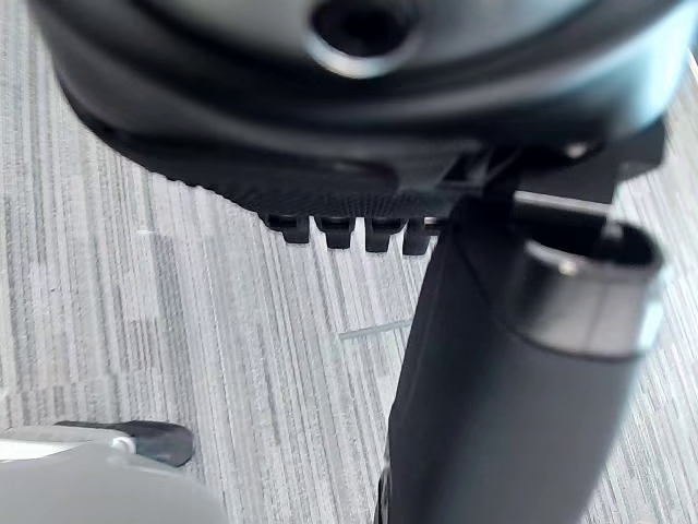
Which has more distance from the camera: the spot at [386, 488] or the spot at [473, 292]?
spot at [386, 488]
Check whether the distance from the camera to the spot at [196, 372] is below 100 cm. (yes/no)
Yes
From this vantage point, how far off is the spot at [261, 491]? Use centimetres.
55.4
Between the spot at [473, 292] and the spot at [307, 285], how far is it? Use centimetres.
62.1
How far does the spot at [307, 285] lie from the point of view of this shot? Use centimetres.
65.9
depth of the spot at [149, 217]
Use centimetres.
56.5
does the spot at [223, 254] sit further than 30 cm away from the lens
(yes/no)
Yes
